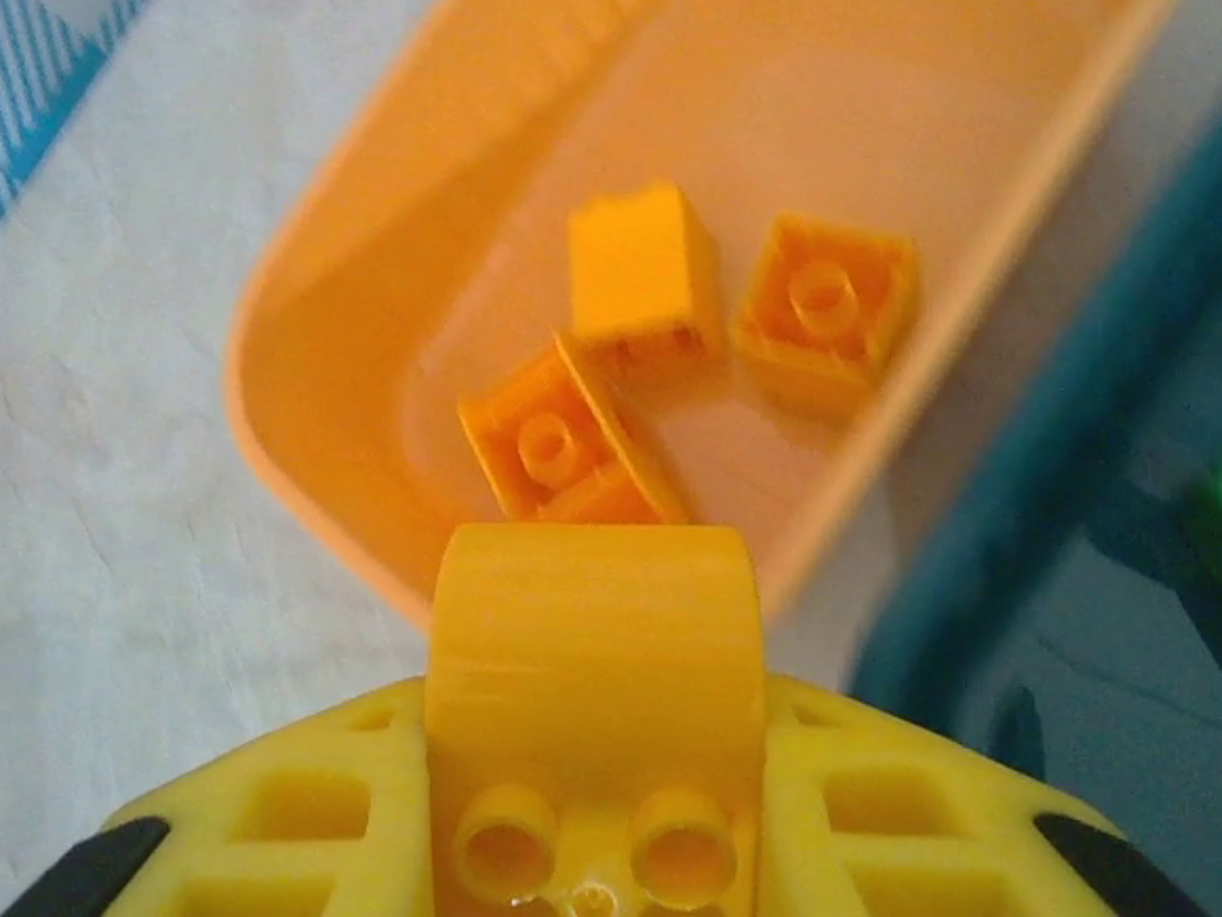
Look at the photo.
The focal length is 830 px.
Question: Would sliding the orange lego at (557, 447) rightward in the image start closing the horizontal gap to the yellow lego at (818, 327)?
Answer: yes

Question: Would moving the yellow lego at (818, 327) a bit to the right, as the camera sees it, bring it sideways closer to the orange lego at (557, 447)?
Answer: no

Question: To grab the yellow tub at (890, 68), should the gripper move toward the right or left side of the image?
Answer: right

